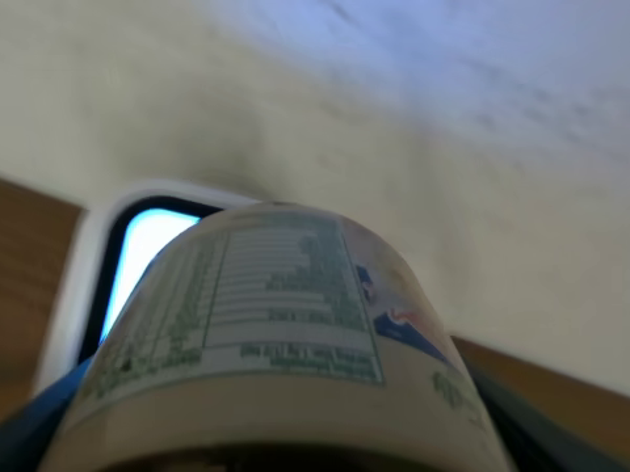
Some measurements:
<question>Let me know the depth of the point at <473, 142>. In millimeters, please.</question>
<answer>approximately 170 millimeters</answer>
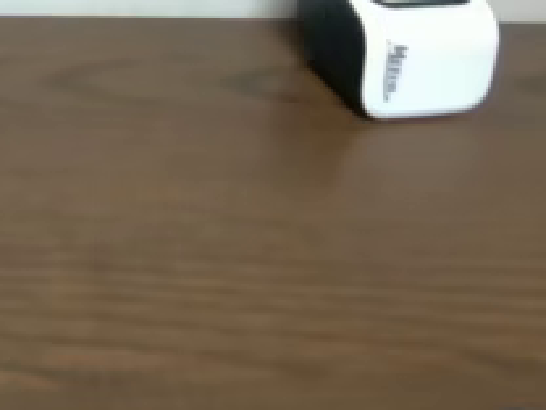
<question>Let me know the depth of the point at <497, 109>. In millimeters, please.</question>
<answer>approximately 564 millimeters</answer>
